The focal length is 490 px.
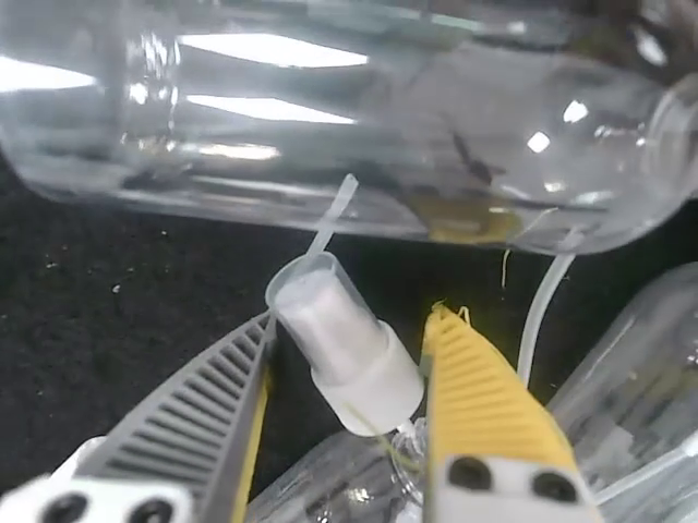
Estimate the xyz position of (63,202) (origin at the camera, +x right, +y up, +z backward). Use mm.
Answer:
(-61, 12, -112)

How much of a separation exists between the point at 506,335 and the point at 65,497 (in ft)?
0.332

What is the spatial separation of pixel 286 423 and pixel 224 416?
0.050 meters

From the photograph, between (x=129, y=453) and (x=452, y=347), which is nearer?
(x=129, y=453)

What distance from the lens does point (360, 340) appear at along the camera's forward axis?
107 mm

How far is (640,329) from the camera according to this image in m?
0.112

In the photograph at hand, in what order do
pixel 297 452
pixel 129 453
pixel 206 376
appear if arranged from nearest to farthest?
1. pixel 129 453
2. pixel 206 376
3. pixel 297 452

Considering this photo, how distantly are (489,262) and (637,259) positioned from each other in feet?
0.109

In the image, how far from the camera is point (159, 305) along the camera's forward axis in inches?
5.00

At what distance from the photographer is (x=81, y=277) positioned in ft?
0.404

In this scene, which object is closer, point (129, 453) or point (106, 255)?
point (129, 453)

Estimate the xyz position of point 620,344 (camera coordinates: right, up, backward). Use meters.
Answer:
(0.066, -0.021, -0.115)

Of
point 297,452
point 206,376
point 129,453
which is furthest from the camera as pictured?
point 297,452

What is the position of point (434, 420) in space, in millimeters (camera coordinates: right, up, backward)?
(18, -31, -93)

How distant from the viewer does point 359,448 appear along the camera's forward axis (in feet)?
0.473

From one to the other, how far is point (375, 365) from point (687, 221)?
3.02 inches

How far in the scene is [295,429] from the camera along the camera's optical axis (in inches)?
5.67

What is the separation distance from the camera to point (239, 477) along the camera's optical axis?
0.300ft

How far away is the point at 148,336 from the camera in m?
0.131

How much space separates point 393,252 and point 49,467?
0.129 metres

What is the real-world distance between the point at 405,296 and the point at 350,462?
5.7 cm

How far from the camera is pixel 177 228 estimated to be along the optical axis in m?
0.117

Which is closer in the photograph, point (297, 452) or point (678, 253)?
point (678, 253)
